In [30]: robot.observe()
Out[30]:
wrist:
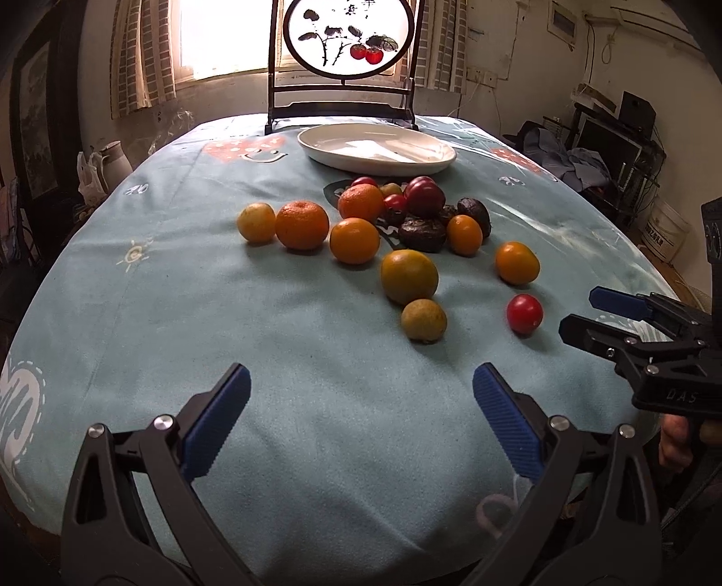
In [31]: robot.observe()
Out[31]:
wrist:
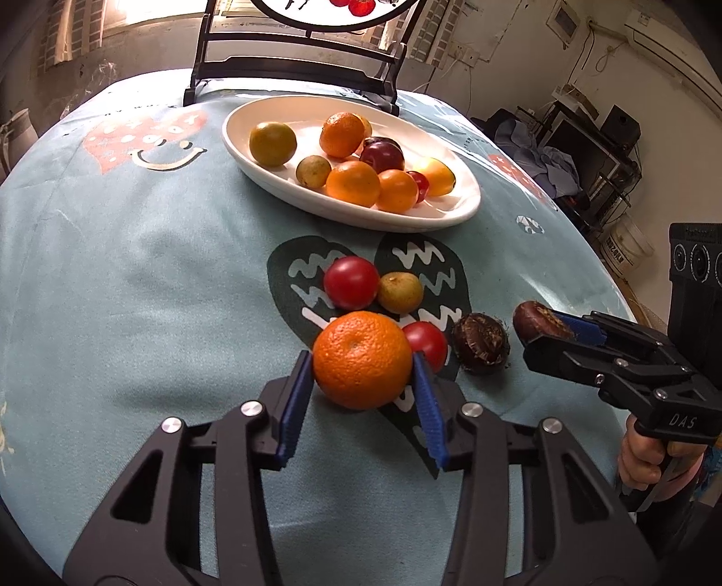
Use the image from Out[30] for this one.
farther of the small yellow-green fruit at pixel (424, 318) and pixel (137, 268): Pixel (137, 268).
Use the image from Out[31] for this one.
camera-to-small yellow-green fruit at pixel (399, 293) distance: 6.1 in.
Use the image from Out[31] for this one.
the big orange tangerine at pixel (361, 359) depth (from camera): 4.2 in.
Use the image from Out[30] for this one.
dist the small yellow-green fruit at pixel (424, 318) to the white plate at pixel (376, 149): 15.0 in.
